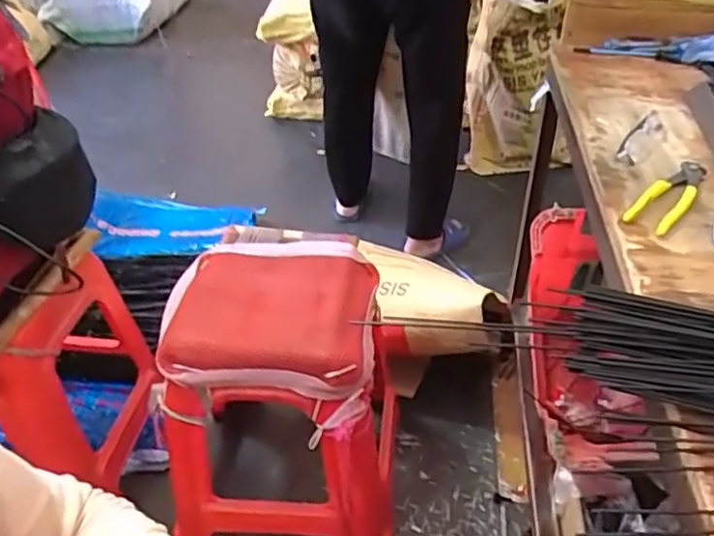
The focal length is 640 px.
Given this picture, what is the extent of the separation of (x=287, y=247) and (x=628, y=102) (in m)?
0.568

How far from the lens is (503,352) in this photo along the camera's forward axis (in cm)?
146.3

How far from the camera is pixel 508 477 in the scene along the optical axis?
125.3cm

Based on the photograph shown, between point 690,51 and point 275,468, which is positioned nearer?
point 690,51

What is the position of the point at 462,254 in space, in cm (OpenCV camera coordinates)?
(29.7, -3.8, 178.4)

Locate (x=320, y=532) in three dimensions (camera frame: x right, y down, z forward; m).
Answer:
(-0.060, 0.440, 1.062)

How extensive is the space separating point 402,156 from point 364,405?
3.624ft

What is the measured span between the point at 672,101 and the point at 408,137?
1.054m

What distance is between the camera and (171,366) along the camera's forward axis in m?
0.909

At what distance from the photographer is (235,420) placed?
1347mm

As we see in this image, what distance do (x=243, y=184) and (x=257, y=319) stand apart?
142.9 centimetres

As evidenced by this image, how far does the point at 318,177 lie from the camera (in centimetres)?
216.1

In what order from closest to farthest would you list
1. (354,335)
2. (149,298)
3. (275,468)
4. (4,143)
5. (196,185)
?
1. (4,143)
2. (354,335)
3. (275,468)
4. (149,298)
5. (196,185)

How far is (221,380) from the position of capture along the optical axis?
36.37 inches

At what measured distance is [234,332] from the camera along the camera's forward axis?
3.023 ft

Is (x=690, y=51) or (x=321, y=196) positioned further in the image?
(x=321, y=196)

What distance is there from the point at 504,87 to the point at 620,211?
1335 millimetres

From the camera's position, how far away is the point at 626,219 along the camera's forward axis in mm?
656

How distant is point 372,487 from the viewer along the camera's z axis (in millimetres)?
1112

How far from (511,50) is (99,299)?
130.7 centimetres

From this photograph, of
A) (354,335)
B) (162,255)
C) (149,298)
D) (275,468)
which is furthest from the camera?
(162,255)

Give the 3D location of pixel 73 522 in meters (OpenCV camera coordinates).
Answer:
(-0.161, 0.146, 0.378)

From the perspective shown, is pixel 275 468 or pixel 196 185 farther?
pixel 196 185
